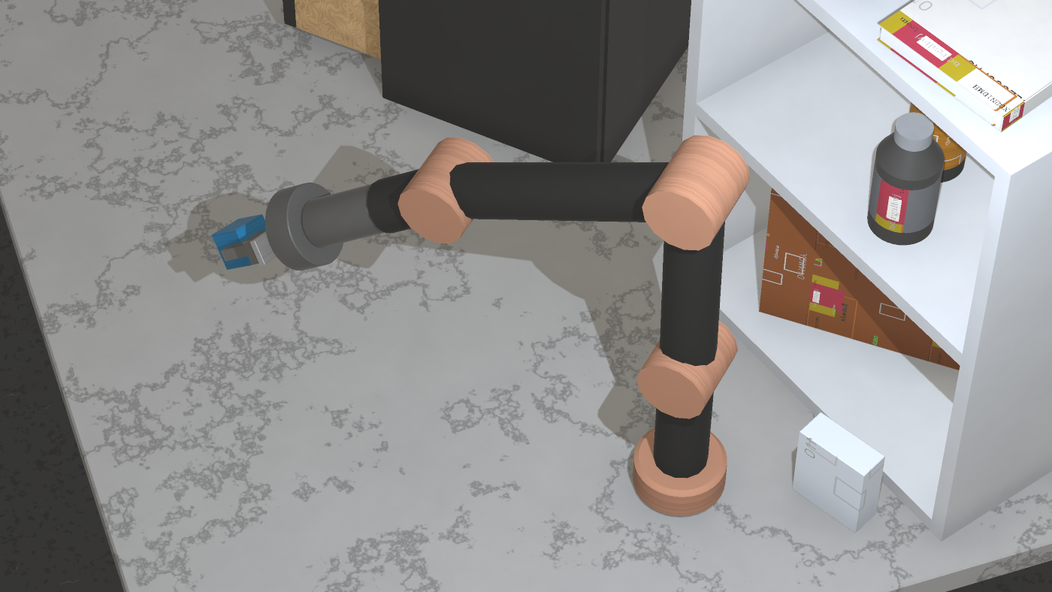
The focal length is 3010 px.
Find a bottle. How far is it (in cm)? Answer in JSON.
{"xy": [906, 182], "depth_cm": 236.5}
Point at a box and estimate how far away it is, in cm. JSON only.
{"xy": [838, 472], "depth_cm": 248.9}
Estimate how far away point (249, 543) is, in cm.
251.6
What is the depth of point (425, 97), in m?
2.818
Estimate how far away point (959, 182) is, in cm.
246.7
